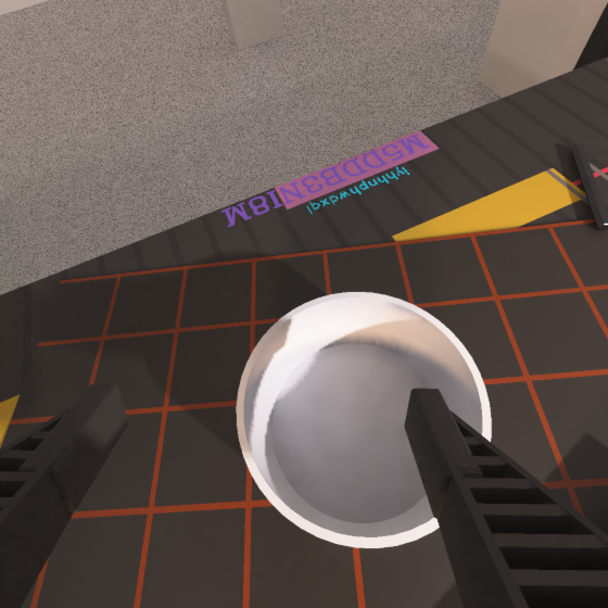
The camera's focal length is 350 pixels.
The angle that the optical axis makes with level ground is 60 degrees.
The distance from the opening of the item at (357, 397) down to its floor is 41 mm.
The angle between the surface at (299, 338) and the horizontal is 88 degrees.
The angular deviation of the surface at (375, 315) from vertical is 2 degrees.
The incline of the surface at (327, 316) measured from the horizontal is 88 degrees.
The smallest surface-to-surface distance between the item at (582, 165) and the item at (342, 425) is 130 mm.
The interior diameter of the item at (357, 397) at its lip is 77 mm.
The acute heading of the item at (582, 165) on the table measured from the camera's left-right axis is 81 degrees.
